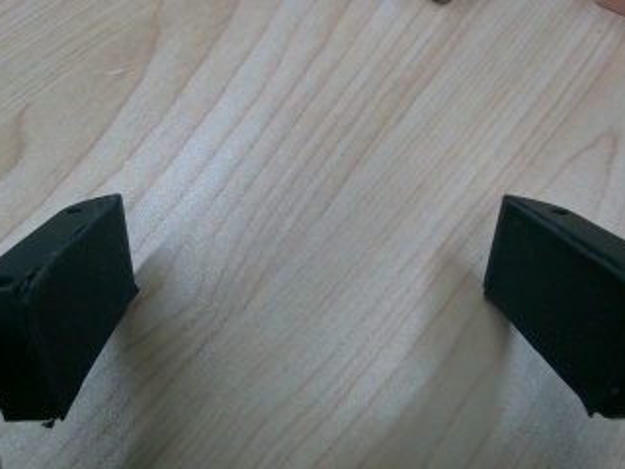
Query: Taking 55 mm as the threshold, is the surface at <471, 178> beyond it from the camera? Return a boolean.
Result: True
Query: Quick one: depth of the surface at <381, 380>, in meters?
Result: 0.097 m
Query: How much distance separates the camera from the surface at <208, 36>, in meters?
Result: 0.129 m
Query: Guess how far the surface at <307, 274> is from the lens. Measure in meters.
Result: 0.104 m
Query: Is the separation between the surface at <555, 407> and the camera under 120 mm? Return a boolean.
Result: True
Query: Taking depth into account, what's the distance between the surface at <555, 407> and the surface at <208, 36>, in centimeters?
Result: 13.6 cm
